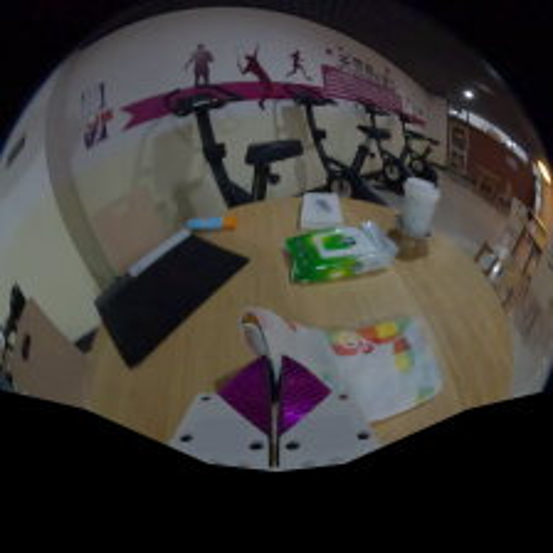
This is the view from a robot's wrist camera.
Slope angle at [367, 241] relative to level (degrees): 4 degrees
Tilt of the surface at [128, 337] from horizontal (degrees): 3 degrees
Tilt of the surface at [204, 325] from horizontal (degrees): 0 degrees
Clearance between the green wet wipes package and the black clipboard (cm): 7.9cm
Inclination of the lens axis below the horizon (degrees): 42 degrees
